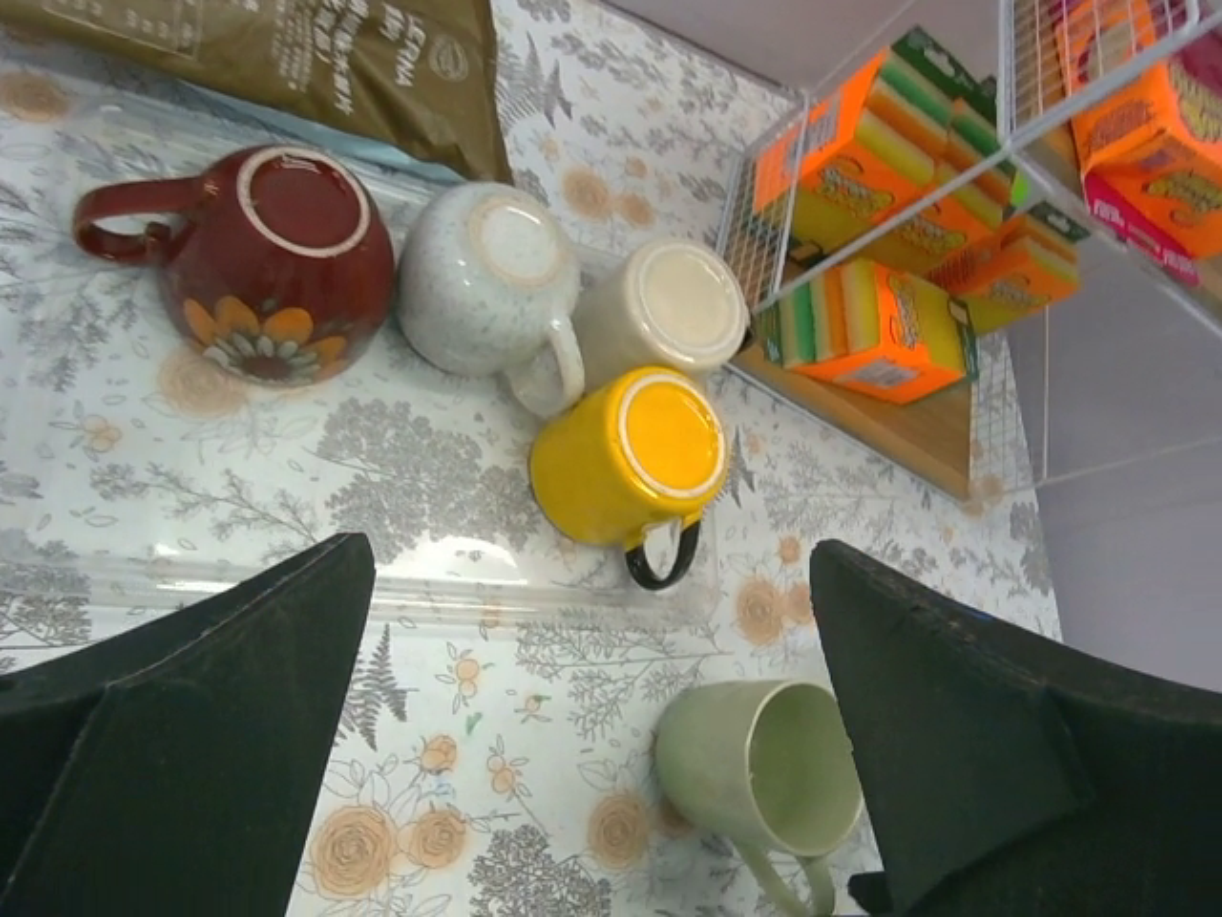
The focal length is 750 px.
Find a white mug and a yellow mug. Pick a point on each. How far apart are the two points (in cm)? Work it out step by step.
White mug: pixel (669, 310), depth: about 41.9 cm
Yellow mug: pixel (631, 463), depth: about 38.0 cm
Gap across the image: about 8.8 cm
Depth gap = 41.9 - 38.0 = 3.9 cm
Total distance = sqrt(gap across the image^2 + depth gap^2) = sqrt(8.8^2 + 3.9^2) = 9.6 cm
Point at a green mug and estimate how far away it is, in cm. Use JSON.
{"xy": [795, 791], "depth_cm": 42.9}
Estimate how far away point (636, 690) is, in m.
0.448
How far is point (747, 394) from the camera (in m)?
0.559
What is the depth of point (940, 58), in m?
0.496
